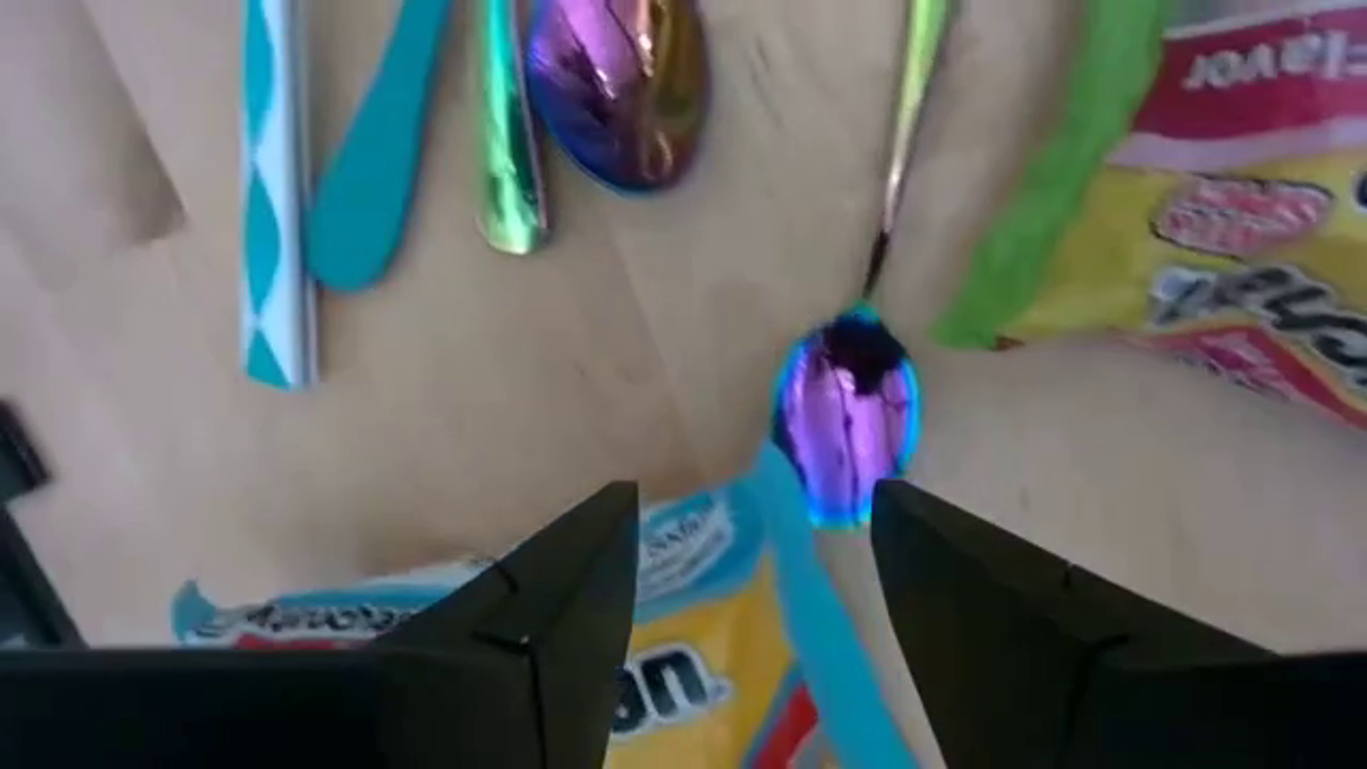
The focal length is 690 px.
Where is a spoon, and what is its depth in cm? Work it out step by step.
Location: (614, 50)
Opposite edges: (530, 96), (708, 96)
Size in pixels = 708 - 530 = 178 px
Physical size ≈ 3.1 cm
Distance = focal length * physical size / size in pixels = 690 * 3.1 / 178 = 12.0 cm
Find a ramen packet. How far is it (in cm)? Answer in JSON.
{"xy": [1175, 238], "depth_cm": 9.5}
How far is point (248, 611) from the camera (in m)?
0.145
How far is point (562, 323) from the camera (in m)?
0.148
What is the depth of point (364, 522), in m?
0.169
